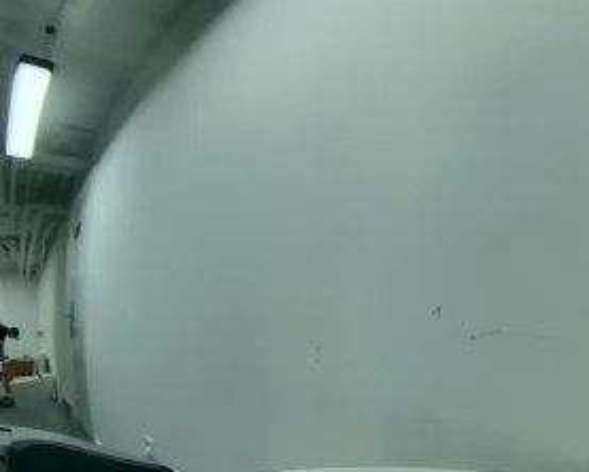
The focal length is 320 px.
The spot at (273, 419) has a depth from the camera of 2.1 feet.
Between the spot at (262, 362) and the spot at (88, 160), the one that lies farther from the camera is the spot at (88, 160).
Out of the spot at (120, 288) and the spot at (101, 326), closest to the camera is the spot at (120, 288).
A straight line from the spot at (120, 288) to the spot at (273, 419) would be 4.0 feet long.
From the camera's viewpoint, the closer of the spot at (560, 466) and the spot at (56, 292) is the spot at (560, 466).
